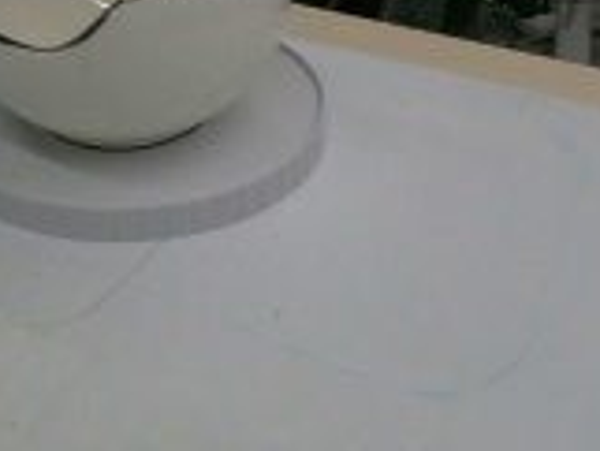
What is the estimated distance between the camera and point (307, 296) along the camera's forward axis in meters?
0.281

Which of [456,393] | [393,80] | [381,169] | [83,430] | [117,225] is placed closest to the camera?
[83,430]

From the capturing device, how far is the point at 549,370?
0.264 meters

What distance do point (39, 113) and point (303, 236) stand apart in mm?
108

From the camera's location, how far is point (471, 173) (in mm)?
348

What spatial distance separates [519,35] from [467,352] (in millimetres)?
1830

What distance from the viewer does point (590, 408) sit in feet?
0.834

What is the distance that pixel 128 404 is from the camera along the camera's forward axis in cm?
23.8

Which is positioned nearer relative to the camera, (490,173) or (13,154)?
(13,154)

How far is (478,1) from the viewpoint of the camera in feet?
6.465

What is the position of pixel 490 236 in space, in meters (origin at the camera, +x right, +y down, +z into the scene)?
(0.069, 0.005, 0.316)

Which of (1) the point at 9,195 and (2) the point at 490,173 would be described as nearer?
(1) the point at 9,195

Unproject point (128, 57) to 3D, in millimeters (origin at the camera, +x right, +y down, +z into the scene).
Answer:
(-57, -56, 268)

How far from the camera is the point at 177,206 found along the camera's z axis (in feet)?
0.972

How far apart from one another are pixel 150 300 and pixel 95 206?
4.4cm

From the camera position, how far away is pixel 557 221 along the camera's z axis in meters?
0.326

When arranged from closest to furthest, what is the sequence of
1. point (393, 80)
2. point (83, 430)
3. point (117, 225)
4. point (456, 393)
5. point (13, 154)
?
point (83, 430)
point (456, 393)
point (117, 225)
point (13, 154)
point (393, 80)

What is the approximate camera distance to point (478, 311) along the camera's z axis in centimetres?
28.3

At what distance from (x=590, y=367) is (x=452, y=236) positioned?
0.071 metres

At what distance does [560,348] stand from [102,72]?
6.88 inches

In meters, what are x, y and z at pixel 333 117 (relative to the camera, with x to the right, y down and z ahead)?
(0.014, -0.049, 0.378)

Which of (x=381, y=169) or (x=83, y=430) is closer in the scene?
(x=83, y=430)

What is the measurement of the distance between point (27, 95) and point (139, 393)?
117 millimetres
